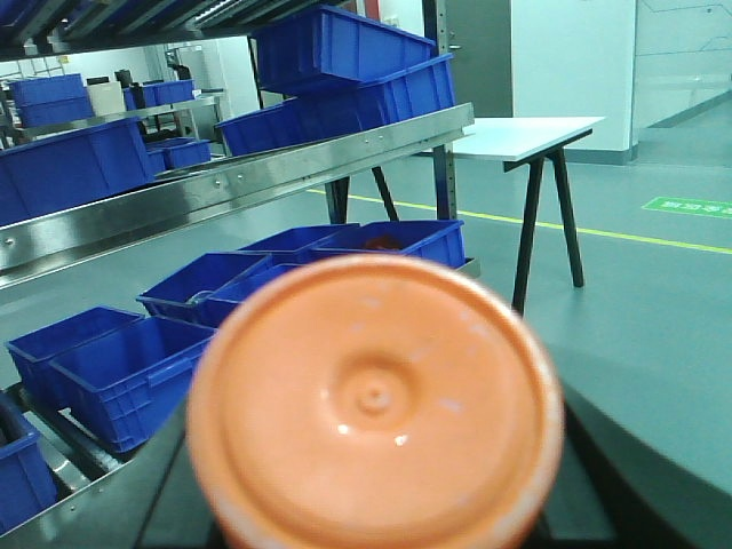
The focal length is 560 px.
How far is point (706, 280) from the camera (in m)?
2.22
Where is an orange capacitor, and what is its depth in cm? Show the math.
Location: (374, 405)
Opposite edges: (189, 401), (562, 401)
Span in pixels = 562 − 189 = 373 px
Real span ≈ 5.3 cm
Distance from the camera = focal length × real span / span in pixels = 560 × 5.3 / 373 = 8.0 cm
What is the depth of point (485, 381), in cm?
8.0
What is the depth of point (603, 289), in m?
2.28
